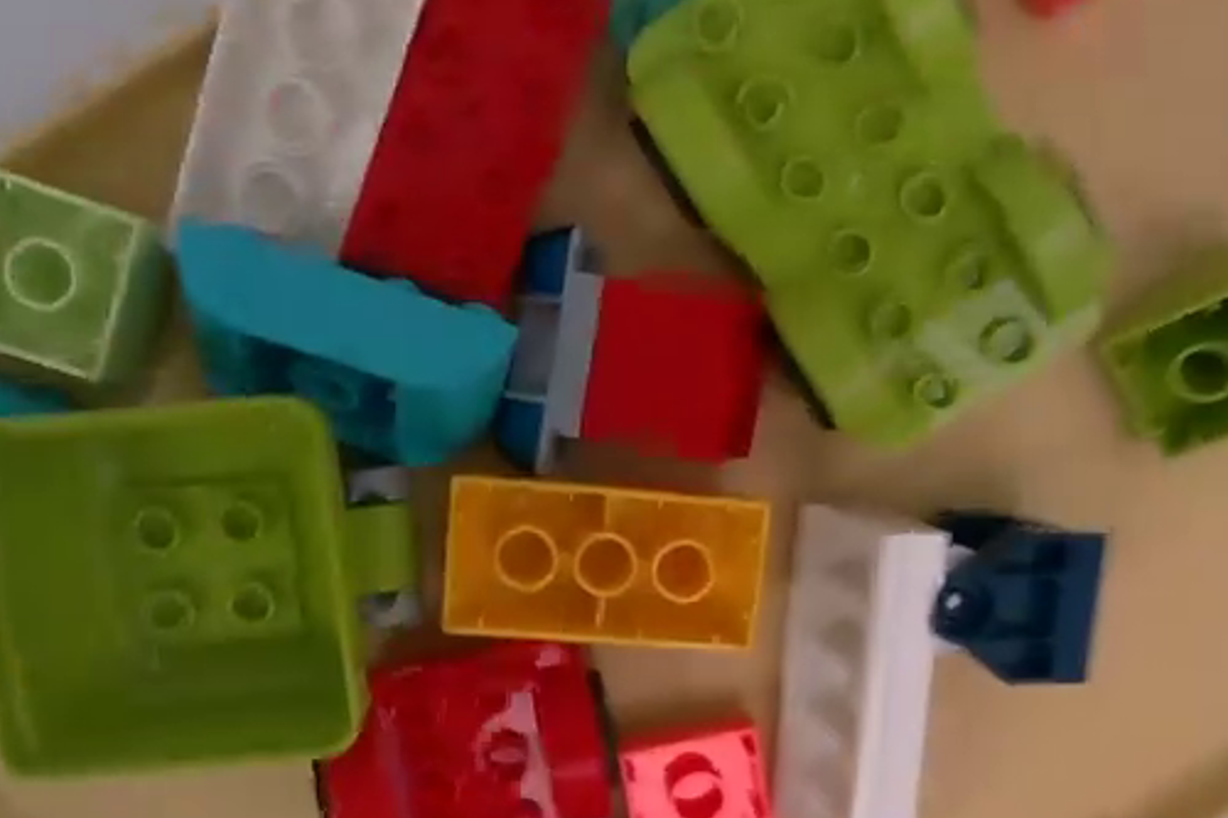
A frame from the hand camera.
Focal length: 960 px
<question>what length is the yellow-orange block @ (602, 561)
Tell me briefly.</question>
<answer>6.4 cm end to end.</answer>
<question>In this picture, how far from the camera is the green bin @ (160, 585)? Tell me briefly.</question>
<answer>Depth: 17.9 cm.</answer>
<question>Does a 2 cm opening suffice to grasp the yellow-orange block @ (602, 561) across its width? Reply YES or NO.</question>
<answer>NO</answer>
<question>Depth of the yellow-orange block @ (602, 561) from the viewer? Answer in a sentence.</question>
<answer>It's roughly 19.3 cm from the lens.</answer>
